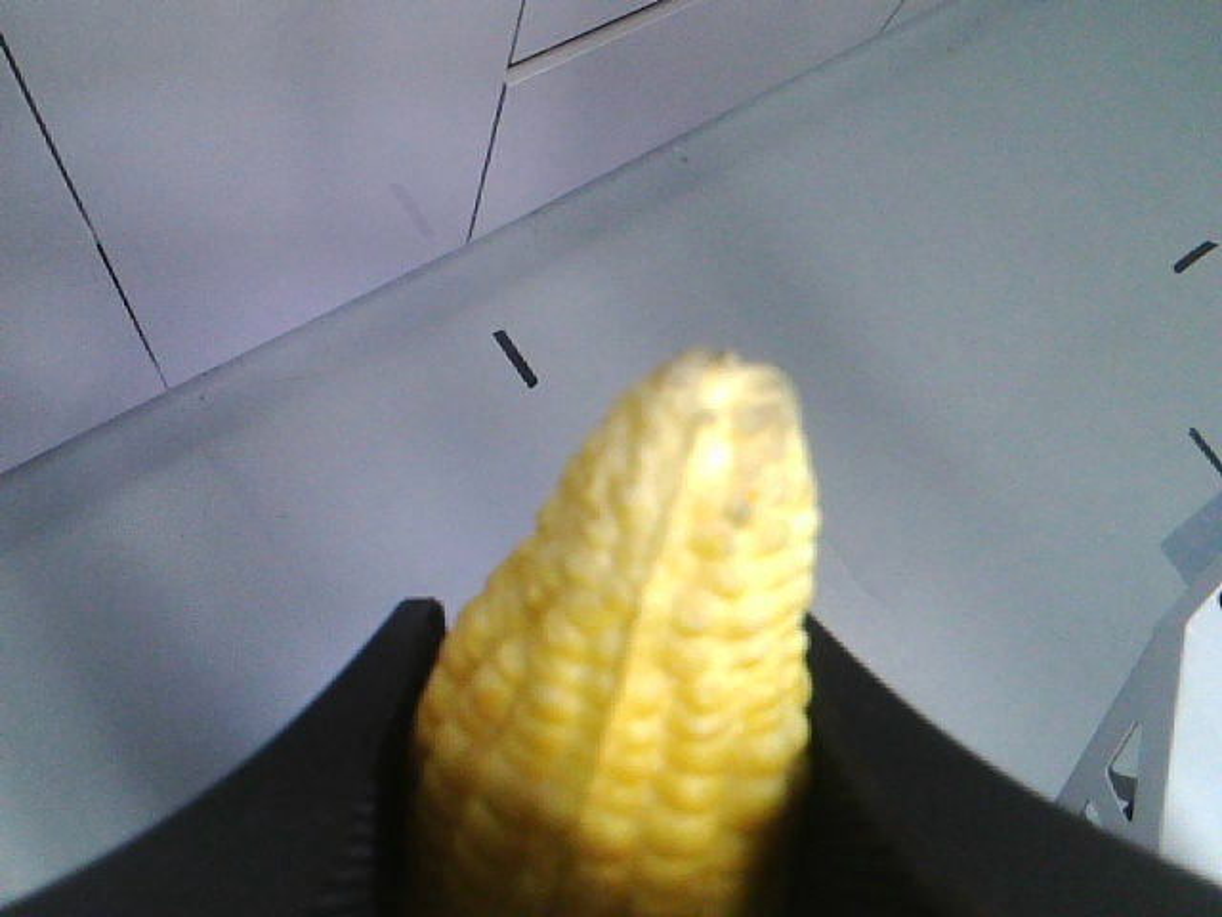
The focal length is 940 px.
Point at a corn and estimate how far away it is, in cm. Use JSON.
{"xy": [613, 715], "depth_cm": 8.6}
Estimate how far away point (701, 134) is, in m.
1.542
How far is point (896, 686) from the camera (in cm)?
128.3
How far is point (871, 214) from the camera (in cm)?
156.4
